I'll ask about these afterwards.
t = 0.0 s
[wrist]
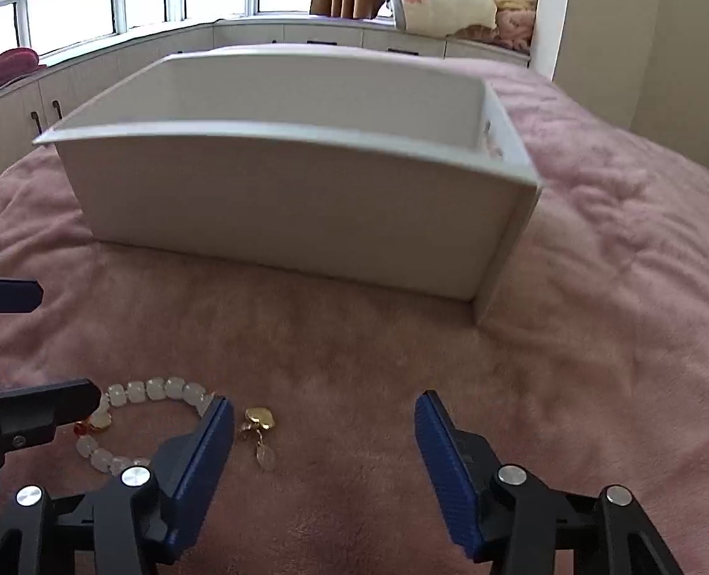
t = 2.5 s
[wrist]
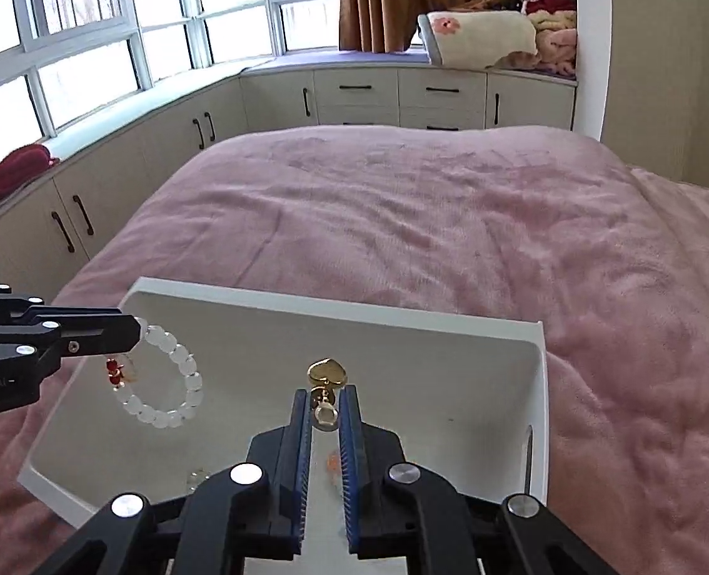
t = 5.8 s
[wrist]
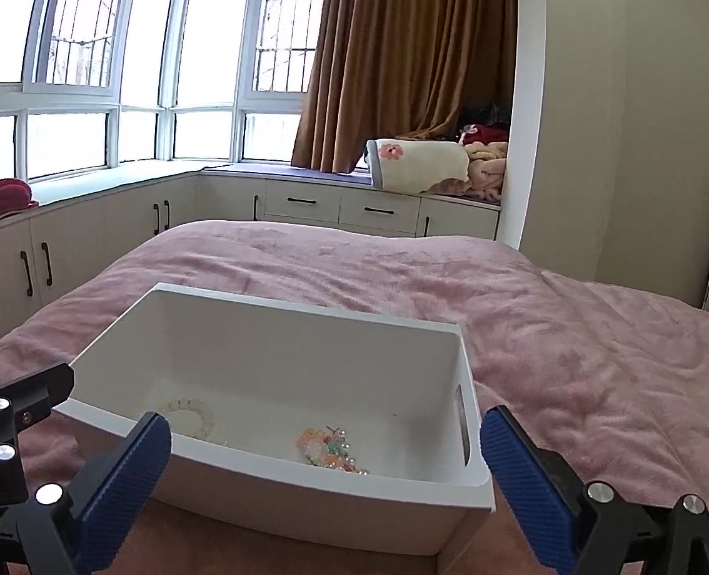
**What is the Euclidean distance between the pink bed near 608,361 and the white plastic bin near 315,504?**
Approximately 38.6 cm.

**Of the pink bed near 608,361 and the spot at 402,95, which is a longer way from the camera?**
The spot at 402,95.

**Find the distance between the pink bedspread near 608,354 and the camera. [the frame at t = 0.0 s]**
Approximately 18.3 cm.

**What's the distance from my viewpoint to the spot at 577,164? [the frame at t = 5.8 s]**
Approximately 122.9 cm.

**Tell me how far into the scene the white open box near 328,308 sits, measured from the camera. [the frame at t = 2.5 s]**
Approximately 23.1 cm.

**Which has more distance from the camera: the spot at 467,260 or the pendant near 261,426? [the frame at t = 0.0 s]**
The spot at 467,260.

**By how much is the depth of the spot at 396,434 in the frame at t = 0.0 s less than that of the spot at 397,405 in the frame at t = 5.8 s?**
19.4 cm.

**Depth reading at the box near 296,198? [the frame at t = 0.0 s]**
Approximately 19.2 cm.

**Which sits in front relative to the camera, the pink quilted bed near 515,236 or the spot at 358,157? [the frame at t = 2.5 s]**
The pink quilted bed near 515,236.

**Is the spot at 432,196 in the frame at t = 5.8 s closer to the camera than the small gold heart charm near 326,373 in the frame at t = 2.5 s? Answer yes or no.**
No.

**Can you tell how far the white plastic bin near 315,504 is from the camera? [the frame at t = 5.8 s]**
Approximately 19.3 cm.

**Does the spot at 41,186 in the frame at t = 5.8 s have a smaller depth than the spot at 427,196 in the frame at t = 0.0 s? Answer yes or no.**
No.

